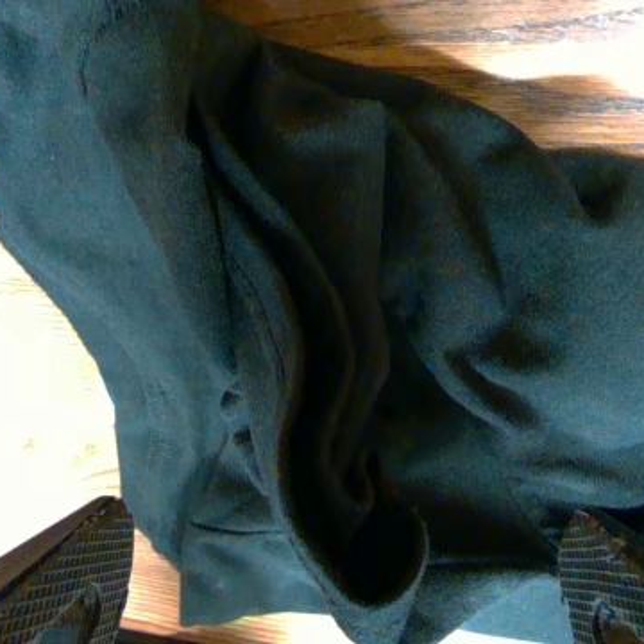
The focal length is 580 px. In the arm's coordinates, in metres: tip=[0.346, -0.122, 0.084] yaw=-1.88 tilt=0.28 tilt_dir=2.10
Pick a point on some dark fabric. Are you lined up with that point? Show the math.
Dark fabric: at (442, 331)
Going straight down, the gripper lands at: (400, 294)
Error right in the image ≈ 0.012 m
Error up in the image ≈ -0.007 m
Image right, in the arm's axes = (cos(yaw), sin(yaw)) = (cos(-1.88), sin(-1.88)) = (-0.304, -0.953)
Image up, in the arm's axes = (-sin(yaw), cos(yaw)) = (0.953, -0.304)
Move = error right * image right + error up * image up = 0.012 * (-0.304, -0.953) + (-0.007) * (0.953, -0.304) = (-0.010, -0.009) m
Goal = tip + move = (0.346, -0.122) + (-0.010, -0.009) = (0.336, -0.131) m
Length of the move = sqrt((-0.010)^2 + (-0.009)^2) = 0.013 m
Lined up (within 0.02 m)? 0.013 < 0.02, so yes
